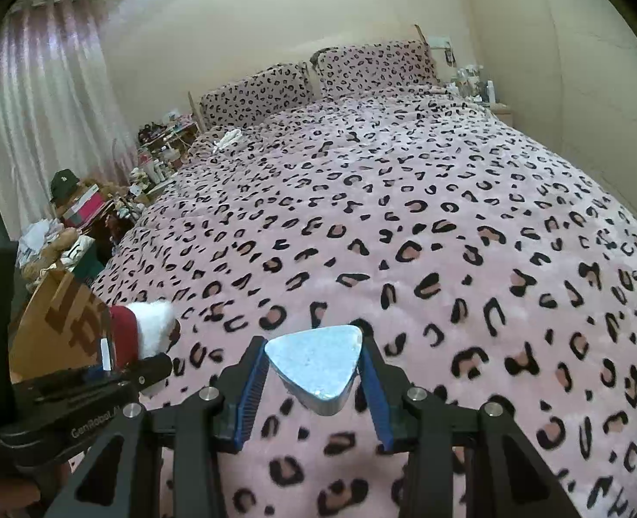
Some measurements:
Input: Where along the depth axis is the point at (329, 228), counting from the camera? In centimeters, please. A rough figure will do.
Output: 41 centimeters.
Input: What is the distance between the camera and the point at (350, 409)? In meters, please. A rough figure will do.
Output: 0.22 meters.
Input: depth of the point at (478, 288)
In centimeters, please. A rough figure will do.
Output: 25 centimeters.
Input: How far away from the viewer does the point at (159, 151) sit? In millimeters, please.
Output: 1541 millimeters.
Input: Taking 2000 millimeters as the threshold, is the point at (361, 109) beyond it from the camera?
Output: No.
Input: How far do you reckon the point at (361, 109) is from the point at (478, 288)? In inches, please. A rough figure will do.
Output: 40 inches.
